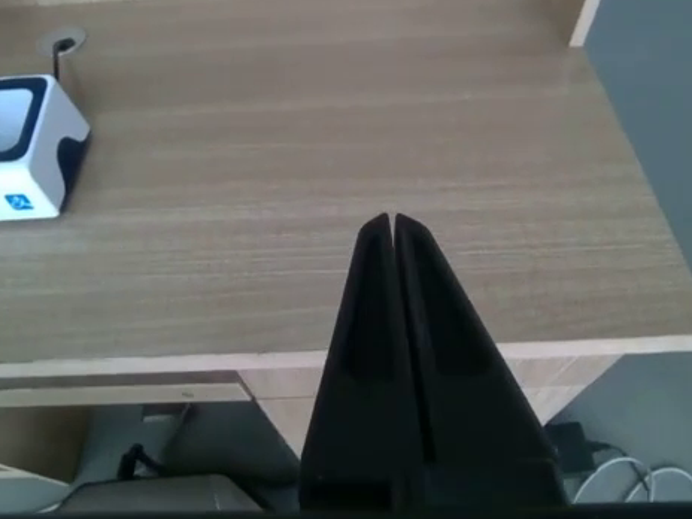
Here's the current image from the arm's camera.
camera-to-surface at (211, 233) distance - 41 cm
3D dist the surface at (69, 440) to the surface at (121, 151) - 78 cm
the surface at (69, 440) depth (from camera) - 99 cm
